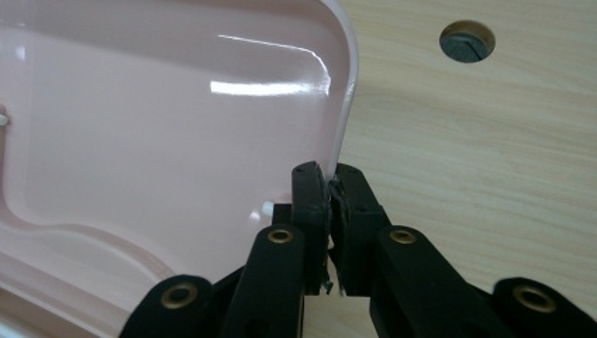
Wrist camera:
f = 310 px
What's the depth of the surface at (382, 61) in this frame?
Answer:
Roughly 30 cm from the viewpoint.
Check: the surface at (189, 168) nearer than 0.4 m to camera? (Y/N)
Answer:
Y.
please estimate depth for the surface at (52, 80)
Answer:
I'd say 19 cm.
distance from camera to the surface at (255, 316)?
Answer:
Looks like 5 cm.
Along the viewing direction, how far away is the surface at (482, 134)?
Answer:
26 cm, roughly.
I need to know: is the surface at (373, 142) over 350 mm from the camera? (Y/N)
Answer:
N.
